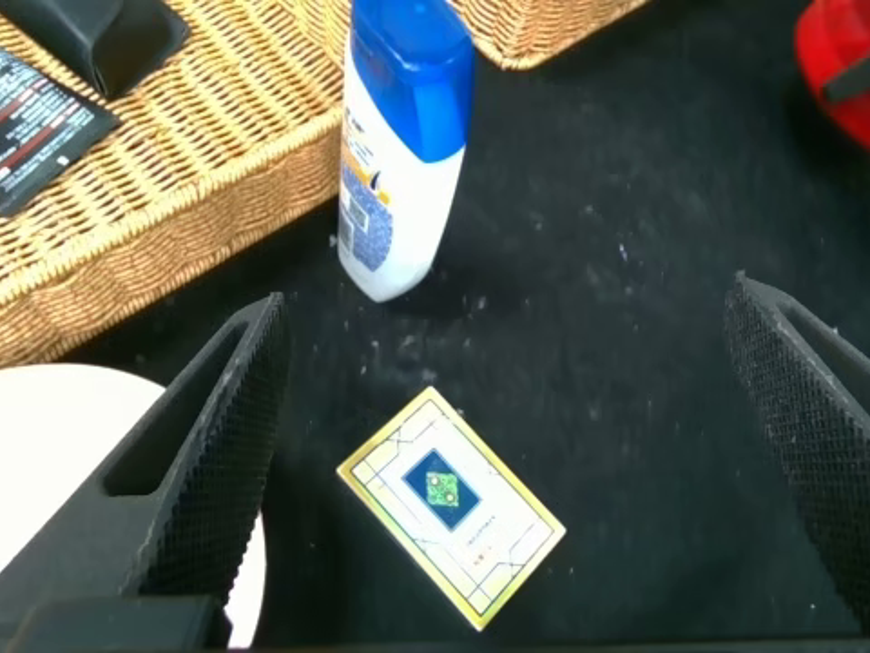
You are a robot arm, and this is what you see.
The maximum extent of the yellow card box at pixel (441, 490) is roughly 3.8 inches.
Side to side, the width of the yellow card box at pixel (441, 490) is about 2.4 inches.
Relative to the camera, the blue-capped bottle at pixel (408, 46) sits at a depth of 7.0 inches.
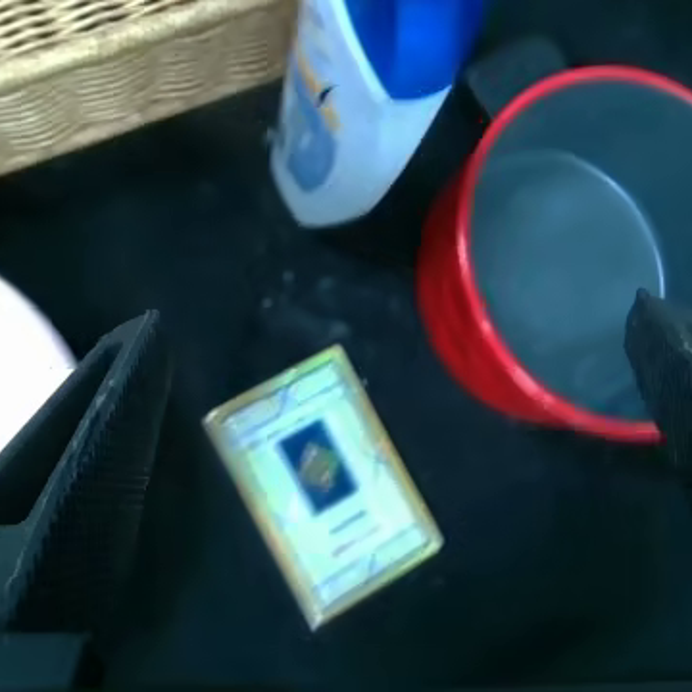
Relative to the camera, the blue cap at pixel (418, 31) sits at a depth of 5.5 inches.
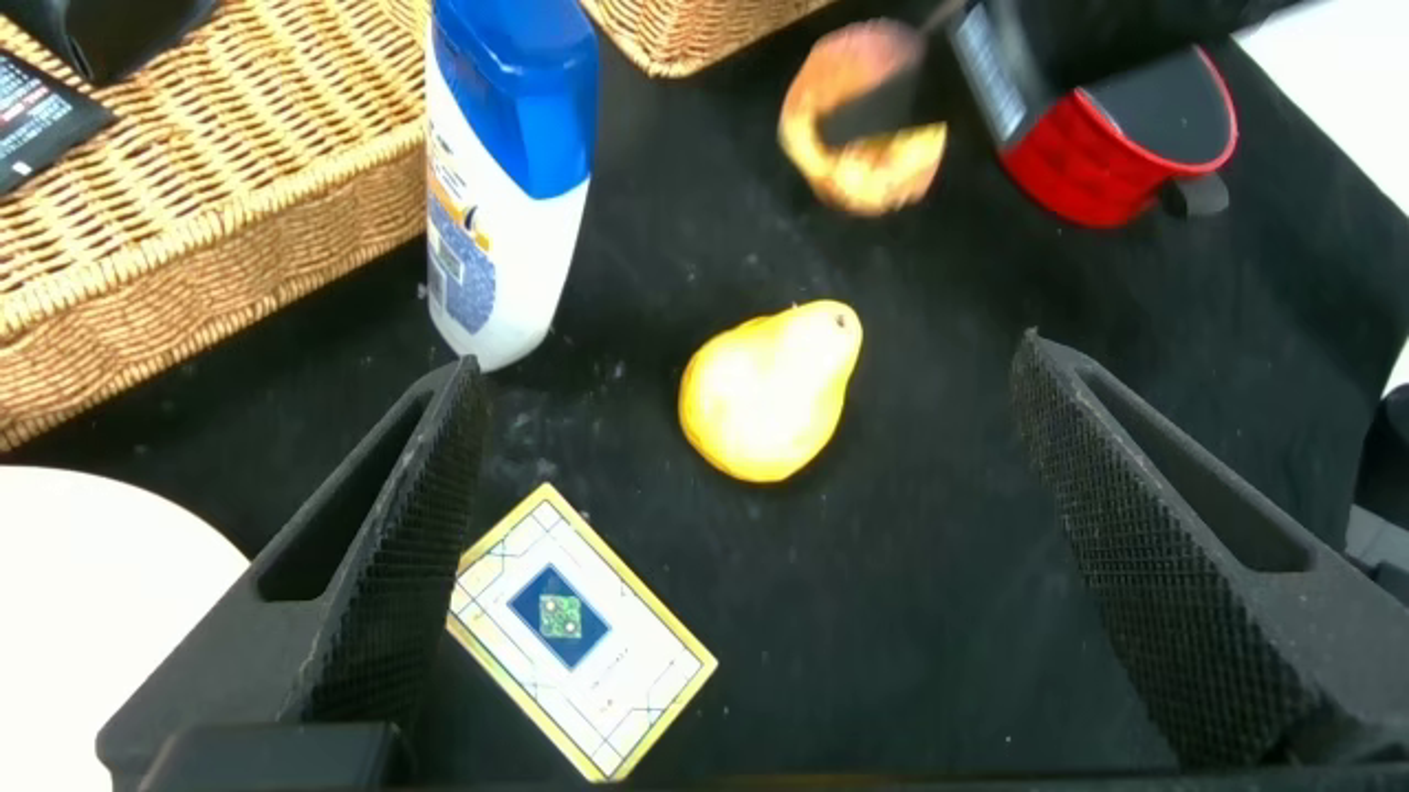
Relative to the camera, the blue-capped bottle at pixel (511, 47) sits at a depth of 6.3 inches.
